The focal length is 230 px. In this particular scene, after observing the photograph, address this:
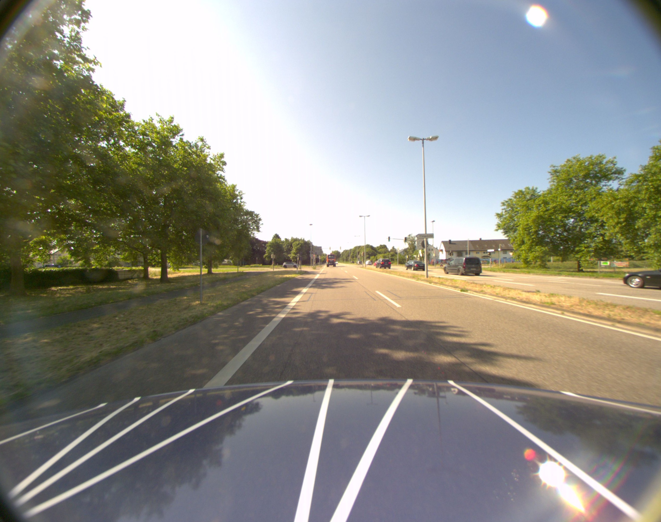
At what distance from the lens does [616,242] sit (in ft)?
94.2

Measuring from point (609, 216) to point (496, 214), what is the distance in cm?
1874

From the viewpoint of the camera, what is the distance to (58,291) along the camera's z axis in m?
18.8

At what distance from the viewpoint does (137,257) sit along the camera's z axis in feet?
92.4

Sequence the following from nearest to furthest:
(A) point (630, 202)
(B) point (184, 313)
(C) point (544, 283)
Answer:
(B) point (184, 313) → (C) point (544, 283) → (A) point (630, 202)

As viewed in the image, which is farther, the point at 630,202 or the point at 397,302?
the point at 630,202

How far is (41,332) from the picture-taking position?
21.3 ft

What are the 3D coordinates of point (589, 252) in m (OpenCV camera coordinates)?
(32.23, -1.32, 29.06)

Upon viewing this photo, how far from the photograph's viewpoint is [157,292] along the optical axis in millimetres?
14239

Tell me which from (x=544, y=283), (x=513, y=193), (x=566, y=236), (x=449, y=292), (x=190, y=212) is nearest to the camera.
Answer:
(x=449, y=292)

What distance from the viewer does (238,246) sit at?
35.7 metres

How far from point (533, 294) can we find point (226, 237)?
2143cm

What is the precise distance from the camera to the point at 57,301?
1257 centimetres

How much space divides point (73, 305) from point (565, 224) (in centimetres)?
5040

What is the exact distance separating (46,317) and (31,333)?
7.67ft

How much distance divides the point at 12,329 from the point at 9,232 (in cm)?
420

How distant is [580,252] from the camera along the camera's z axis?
98.1ft

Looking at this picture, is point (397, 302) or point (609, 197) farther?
point (609, 197)

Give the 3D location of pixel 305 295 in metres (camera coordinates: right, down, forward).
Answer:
(-1.30, 1.58, 11.68)

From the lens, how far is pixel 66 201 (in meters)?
12.2

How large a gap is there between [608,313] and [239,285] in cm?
1749

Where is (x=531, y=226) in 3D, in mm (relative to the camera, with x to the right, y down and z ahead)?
(29049, -5382, 33819)

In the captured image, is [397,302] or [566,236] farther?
[566,236]
